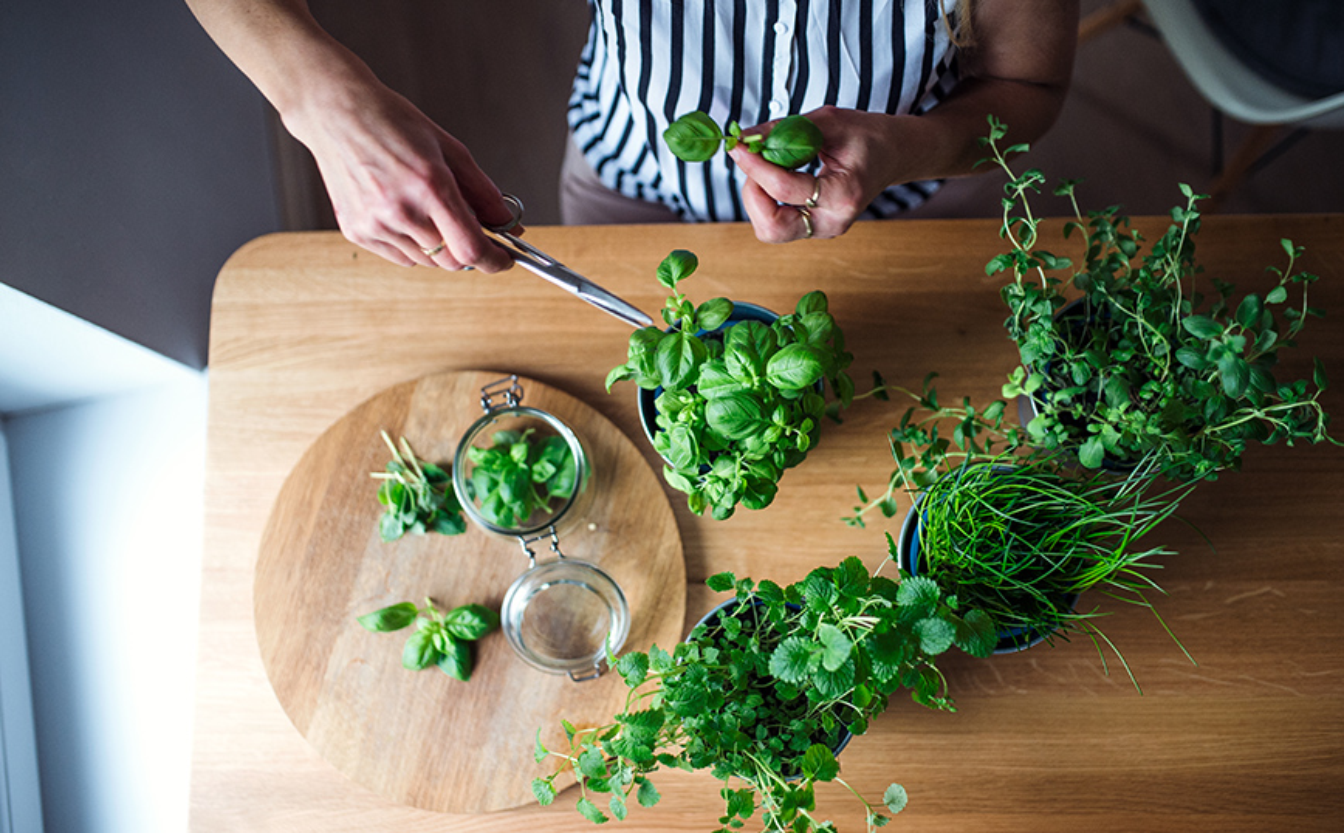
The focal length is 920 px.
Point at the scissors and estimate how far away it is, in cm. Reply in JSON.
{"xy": [561, 270], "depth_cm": 63.8}
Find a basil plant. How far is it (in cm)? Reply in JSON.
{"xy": [734, 392], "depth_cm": 52.8}
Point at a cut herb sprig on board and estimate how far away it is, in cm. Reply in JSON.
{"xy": [435, 634], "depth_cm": 64.8}
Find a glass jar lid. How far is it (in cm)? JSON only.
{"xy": [565, 618], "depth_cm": 66.6}
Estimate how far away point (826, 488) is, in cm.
68.4
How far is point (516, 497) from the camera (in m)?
0.643
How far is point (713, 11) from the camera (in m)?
0.703
